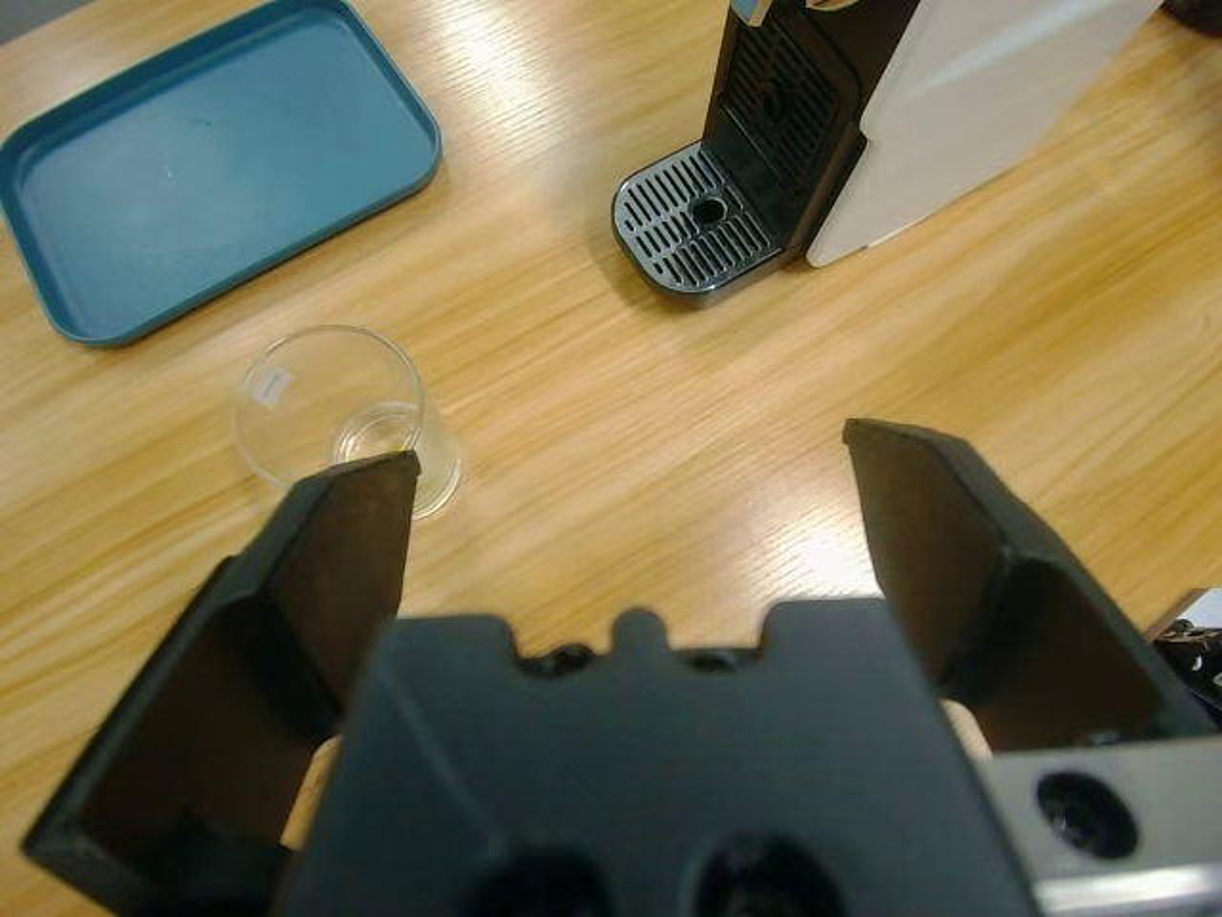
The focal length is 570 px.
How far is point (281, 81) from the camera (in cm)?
34.7
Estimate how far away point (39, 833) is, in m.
0.050
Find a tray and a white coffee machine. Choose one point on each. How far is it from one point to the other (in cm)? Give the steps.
Tray: at (243, 144), depth ~ 33.7 cm
White coffee machine: at (860, 113), depth ~ 22.9 cm
Offset in the image plane ~ 33.0 cm
Depth offset = 33.7 - 22.9 = 10.8 cm
Distance = sqrt(offset in the image plane**2 + depth offset**2) = sqrt(33.0**2 + 10.8**2) = 34.7 cm
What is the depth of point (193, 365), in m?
0.308
